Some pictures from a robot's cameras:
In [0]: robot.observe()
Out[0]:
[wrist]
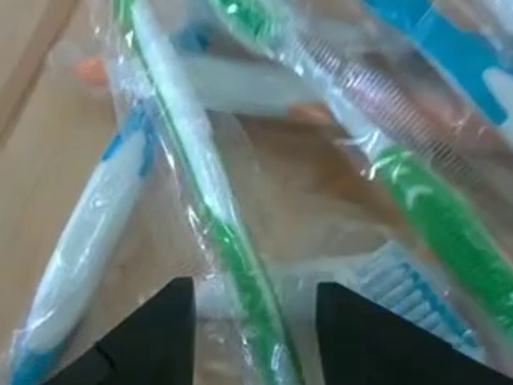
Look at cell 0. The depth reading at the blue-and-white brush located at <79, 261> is 12 cm.
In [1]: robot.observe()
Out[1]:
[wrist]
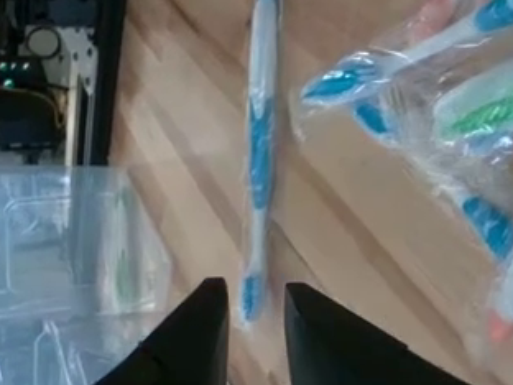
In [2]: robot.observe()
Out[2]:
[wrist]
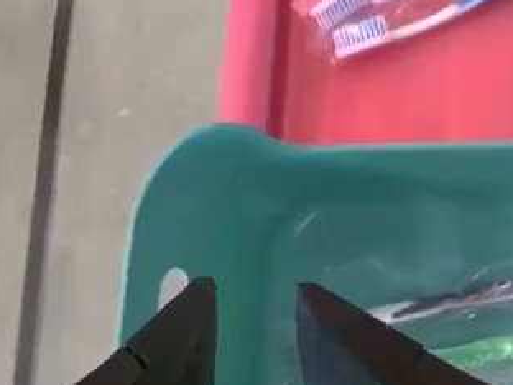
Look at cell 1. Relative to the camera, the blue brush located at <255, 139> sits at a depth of 28 cm.
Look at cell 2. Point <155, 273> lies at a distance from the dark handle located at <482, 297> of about 16 cm.
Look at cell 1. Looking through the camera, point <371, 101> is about 18 cm away.
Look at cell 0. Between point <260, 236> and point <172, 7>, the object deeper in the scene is point <172, 7>.
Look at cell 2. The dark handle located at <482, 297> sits 26 cm from the camera.
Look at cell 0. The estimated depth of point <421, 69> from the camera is 13 cm.
